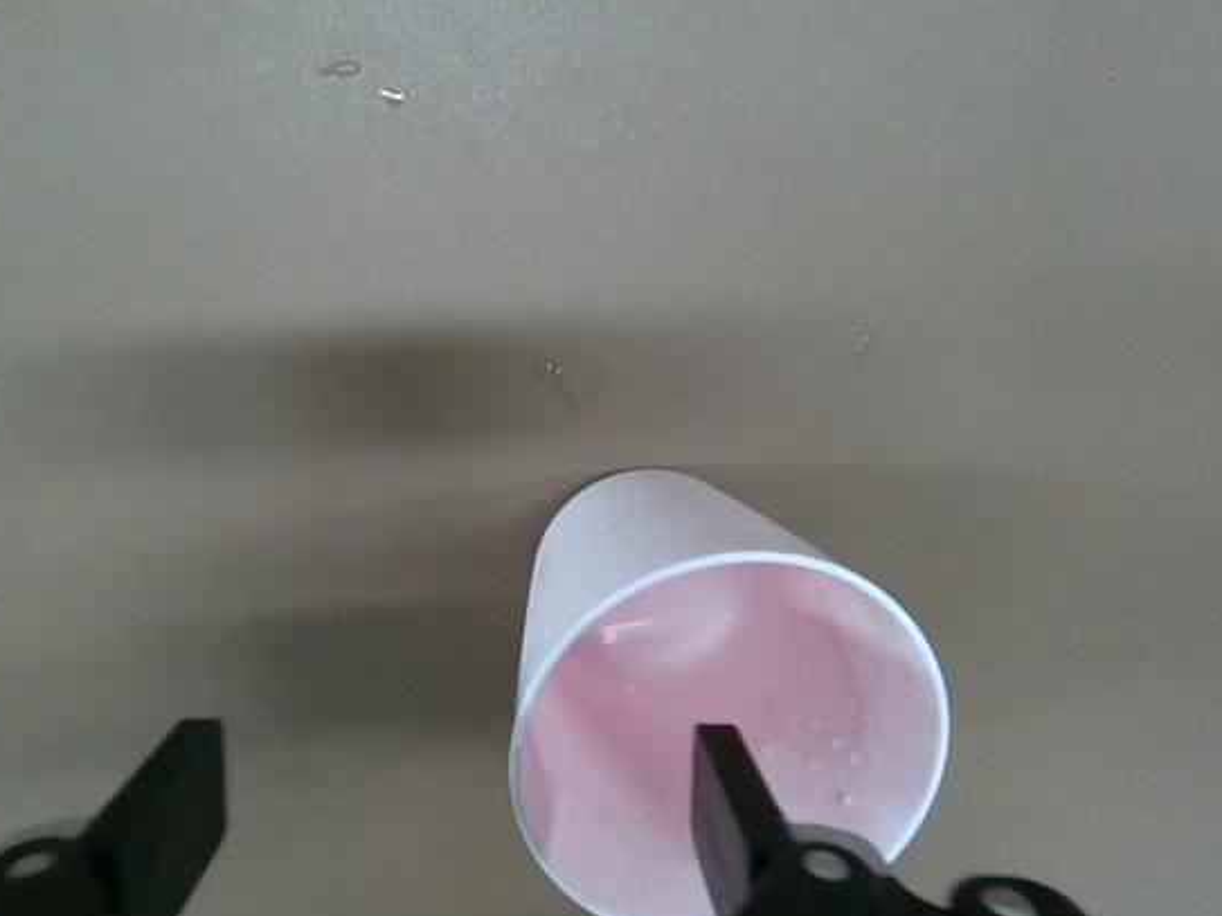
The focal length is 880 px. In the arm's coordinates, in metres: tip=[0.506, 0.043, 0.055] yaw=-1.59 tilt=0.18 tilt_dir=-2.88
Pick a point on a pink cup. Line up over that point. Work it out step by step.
Pink cup: pixel (680, 611)
Going straight down, the gripper lands at: (462, 596)
Offset right in the picture ≈ 0.056 m
Offset up in the picture ≈ -0.005 m
Picture right, in the arm's axes = (cos(yaw), sin(yaw)) = (cos(-1.59), sin(-1.59)) = (-0.019, -1.000)
Picture up, in the arm's axes = (-sin(yaw), cos(yaw)) = (1.000, -0.019)
Move = offset right × picture right + offset up × picture up = 0.056 × (-0.019, -1.000) + (-0.005) × (1.000, -0.019) = (-0.006, -0.056) m
Goal = tip + move = (0.506, 0.043) + (-0.006, -0.056) = (0.500, -0.013) m
Length of the move = √((-0.006)² + (-0.056)²) = 0.056 m
Lined up before moving (within 0.02 m)? 0.056 ≥ 0.02, so no
